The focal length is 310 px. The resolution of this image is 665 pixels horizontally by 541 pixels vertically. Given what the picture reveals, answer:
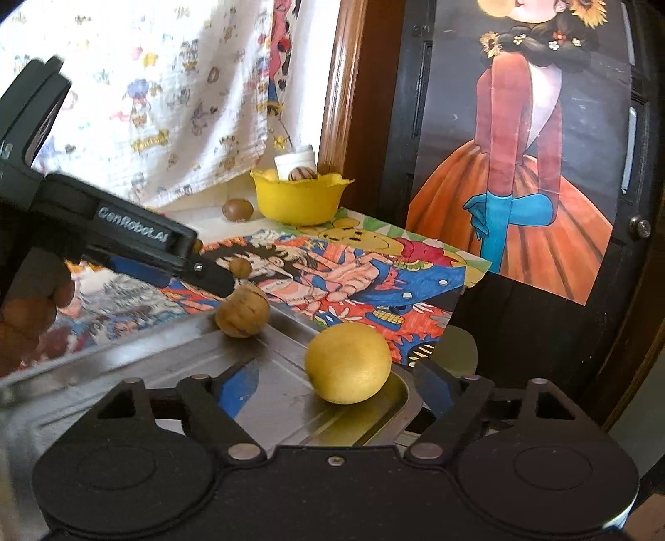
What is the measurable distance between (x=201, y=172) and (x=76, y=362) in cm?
44.8

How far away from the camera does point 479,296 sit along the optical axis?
83.7cm

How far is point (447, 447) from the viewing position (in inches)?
2.19

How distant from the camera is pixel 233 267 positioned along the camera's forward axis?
0.367 metres

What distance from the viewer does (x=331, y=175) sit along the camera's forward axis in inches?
27.12

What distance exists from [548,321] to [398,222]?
0.539 meters

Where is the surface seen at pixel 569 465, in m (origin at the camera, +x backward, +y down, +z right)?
(-0.041, 0.035, 0.046)

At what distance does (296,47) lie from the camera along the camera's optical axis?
0.592m

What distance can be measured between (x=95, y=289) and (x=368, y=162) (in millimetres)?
709

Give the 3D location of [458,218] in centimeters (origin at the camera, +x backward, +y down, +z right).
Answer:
(-80.1, -19.0, 33.8)

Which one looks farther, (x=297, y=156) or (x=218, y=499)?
(x=297, y=156)

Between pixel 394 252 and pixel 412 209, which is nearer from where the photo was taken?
pixel 394 252

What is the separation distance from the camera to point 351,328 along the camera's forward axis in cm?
20.5

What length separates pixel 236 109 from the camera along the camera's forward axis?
0.520 m

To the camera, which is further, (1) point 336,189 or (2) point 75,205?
(1) point 336,189

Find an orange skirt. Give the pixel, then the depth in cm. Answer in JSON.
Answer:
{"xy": [532, 246], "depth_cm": 71.2}

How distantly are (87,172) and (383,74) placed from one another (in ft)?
2.450

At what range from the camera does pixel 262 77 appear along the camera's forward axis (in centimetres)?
53.5
